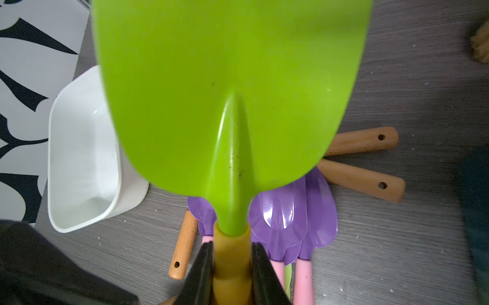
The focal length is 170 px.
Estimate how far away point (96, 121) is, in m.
0.380
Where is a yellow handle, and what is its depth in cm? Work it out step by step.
Location: (376, 139)
Endpoints: (359, 130), (362, 151)
Apparent size = √((362 − 359)² + (151 − 130)²) = 21 px
Physical size ≈ 2.1 cm
Depth = focal length × physical size ÷ apparent size = 170 × 2.1 ÷ 21 = 17.0 cm
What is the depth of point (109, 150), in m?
0.350
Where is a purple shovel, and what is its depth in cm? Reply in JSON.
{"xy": [321, 208], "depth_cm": 18.2}
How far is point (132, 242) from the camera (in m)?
0.290
